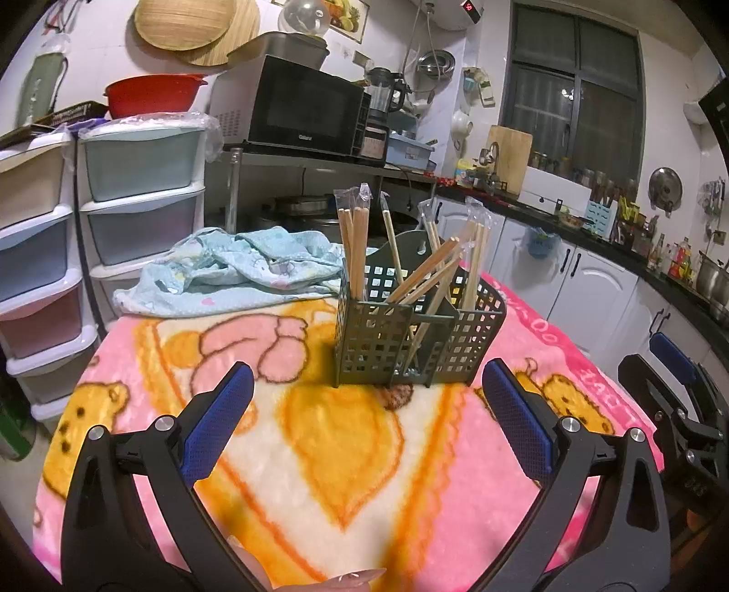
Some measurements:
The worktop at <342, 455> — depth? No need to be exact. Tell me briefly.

0.21 metres.

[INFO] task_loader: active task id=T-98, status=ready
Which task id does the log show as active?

The active task id is T-98.

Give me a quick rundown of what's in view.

A dark green perforated caddy holding wooden sticks, some in clear plastic sleeves, stands on a pink, yellow and orange blanket with cartoon bears. Behind it are a bunched light blue cloth, stacked plastic drawers and a microwave on a metal-legged shelf. A dark counter with white cabinets runs along the right, and gripper jaws with blue pads show at the bottom.

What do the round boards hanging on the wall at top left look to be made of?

Wood

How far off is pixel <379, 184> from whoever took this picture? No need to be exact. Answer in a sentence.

Pixel <379, 184> sits about 1.65 metres away.

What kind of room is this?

A home kitchen

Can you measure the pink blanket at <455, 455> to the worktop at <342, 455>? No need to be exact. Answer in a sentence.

My estimate is 0.11 metres.

